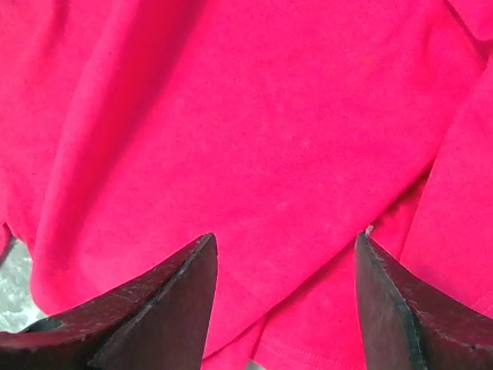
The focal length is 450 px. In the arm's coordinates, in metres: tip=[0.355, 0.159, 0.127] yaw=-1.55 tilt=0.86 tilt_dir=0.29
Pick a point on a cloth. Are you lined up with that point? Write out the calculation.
Cloth: at (148, 85)
Going straight down, the gripper lands at: (346, 214)
Offset right in the image ≈ -0.127 m
Offset up in the image ≈ 0.077 m
Image right, in the arm's axes = (cos(yaw), sin(yaw)) = (cos(-1.55), sin(-1.55)) = (0.021, -1.000)
Image up, in the arm's axes = (-sin(yaw), cos(yaw)) = (1.000, 0.021)
Move = offset right × image right + offset up × image up = -0.127 × (0.021, -1.000) + 0.077 × (1.000, 0.021) = (0.074, 0.129) m
New position = tip + move = (0.355, 0.159) + (0.074, 0.129) = (0.429, 0.288) m
Distance to move = √(0.074² + 0.129²) = 0.149 m
Lined up (within 0.02 m)? 0.149 ≥ 0.02, so no
